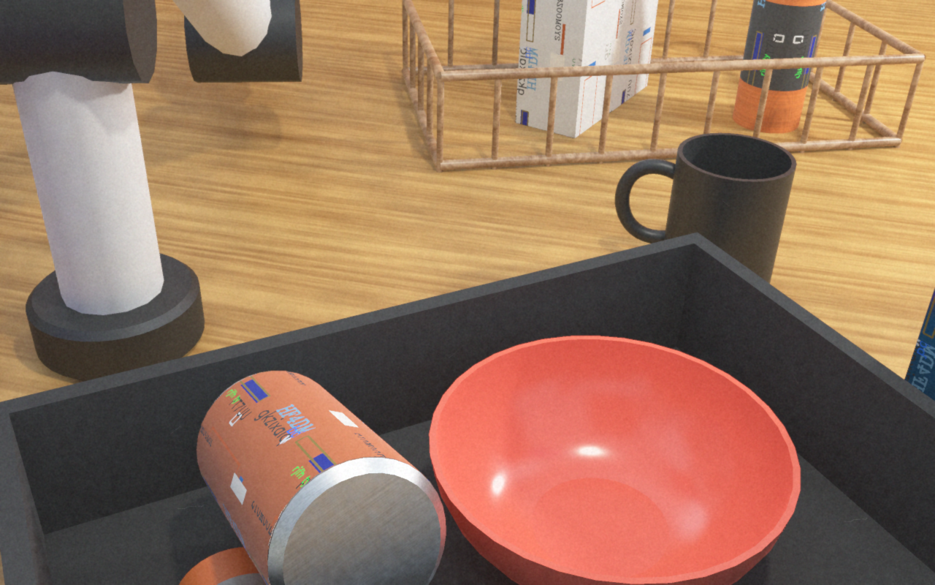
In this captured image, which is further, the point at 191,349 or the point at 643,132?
the point at 643,132

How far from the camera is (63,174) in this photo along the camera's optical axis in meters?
0.50

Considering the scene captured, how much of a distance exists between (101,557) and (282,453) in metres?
0.15

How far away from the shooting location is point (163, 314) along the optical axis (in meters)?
0.55

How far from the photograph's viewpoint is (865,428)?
0.47m

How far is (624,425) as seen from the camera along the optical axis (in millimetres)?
501

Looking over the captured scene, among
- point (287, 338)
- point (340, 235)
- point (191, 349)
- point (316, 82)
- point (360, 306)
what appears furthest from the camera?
point (316, 82)

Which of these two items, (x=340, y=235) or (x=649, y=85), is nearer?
(x=340, y=235)

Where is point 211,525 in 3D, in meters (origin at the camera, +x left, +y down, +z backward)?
(0.120, 0.109, -0.460)

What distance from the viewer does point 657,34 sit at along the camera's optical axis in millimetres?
1121

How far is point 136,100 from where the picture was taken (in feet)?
2.99

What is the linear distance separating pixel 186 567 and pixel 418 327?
15.6cm

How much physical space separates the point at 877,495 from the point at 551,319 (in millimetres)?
183

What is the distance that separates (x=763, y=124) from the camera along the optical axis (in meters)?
0.88

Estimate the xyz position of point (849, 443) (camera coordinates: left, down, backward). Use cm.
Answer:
(-18.6, 7.4, -47.8)

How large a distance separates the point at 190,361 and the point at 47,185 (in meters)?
0.14

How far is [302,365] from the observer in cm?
47.1

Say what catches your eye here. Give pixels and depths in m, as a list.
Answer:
- can (316, 488): 0.327 m
